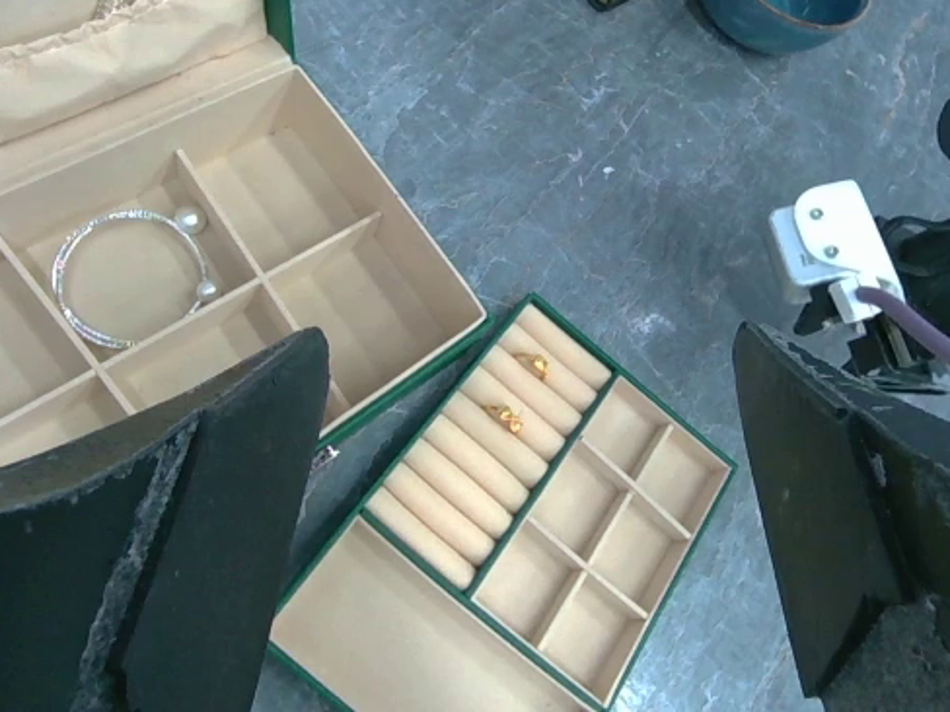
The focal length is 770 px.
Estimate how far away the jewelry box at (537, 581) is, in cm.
37.9
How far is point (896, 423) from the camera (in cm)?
9.3
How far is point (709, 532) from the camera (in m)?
0.43
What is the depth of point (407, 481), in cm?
37.1
